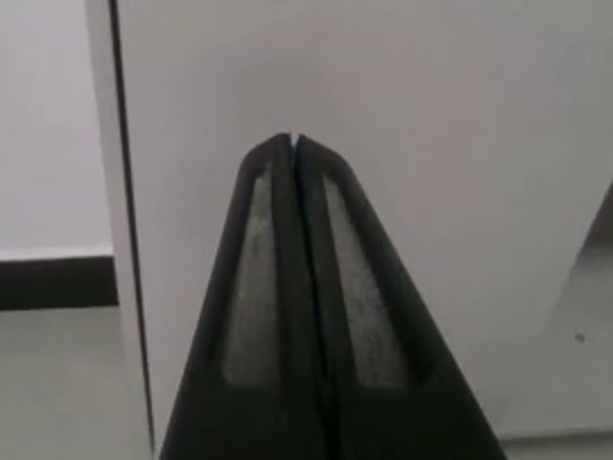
**what is distance of the surface at (308, 55) to the camera**
295mm

**For this image, determine the depth of the surface at (114, 91).**
288mm

**Checking: how far is the surface at (573, 209) from my camera right now?**
383mm

**Range to the surface at (559, 282)?**
422mm

**What's the distance to the surface at (611, 402) from the camera position?**
588mm

**What's the depth of the surface at (453, 35) in this frame?**
301mm

**Let me know the depth of the surface at (557, 48).**
314mm

